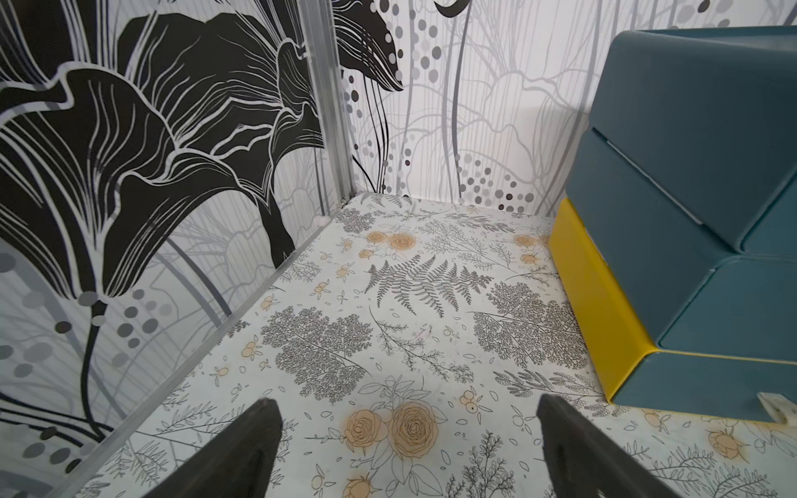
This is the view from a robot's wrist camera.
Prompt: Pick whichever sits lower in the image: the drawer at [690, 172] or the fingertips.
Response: The fingertips

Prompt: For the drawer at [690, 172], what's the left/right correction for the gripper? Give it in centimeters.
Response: Right 16.9 centimeters

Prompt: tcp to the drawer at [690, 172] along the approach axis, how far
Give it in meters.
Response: About 0.104 meters

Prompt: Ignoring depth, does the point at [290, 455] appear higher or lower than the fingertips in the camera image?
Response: Lower

